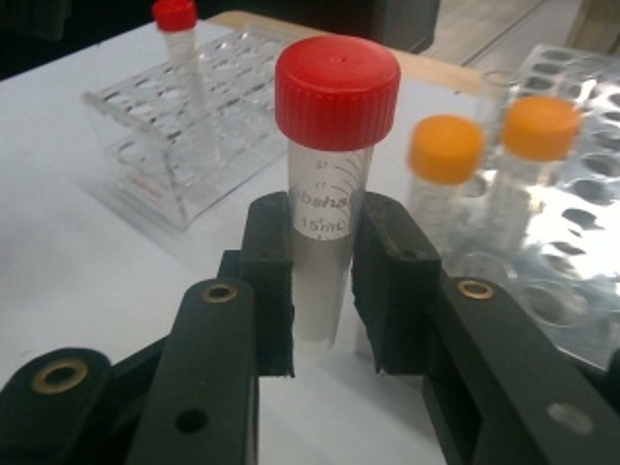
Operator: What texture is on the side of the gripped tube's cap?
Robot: It has fine vertical ridges all around its side.
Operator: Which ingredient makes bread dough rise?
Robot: Yeast
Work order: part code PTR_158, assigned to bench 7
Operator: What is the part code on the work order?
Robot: PTR_158
Operator: Please tell me the depth of the spot at (196, 409) as seen from the camera. I need it in centimetres.
Robot: 4.9cm.
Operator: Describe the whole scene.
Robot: A dark gripper holds a clear plastic tube with a red cap above a white tabletop. A clear rack with another red-capped tube stands at the back left. On the right, two orange-capped tubes stand by a shiny rack full of round holes.
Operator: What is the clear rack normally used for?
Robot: It is used to hold tubes upright.
